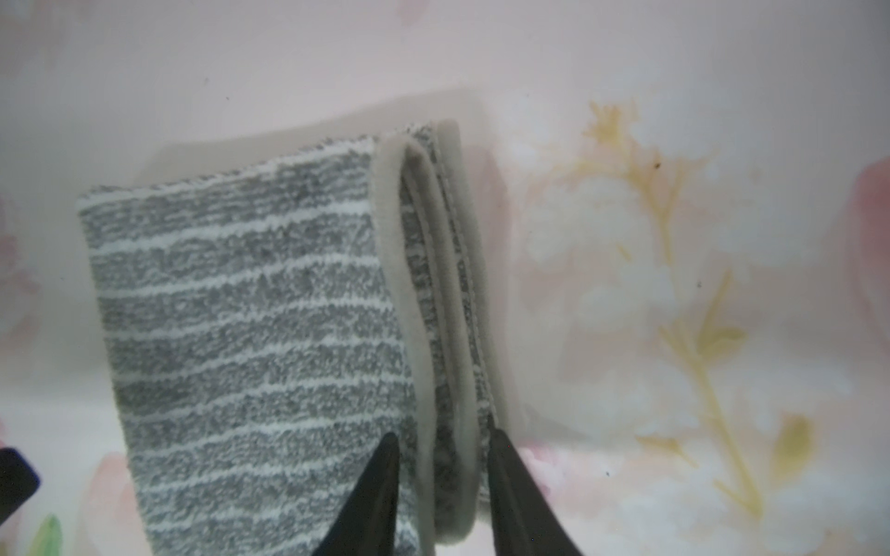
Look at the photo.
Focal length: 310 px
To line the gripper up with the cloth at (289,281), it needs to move 4.8 cm left.
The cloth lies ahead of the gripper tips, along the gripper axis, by 2.2 cm.
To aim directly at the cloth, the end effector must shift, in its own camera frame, up.
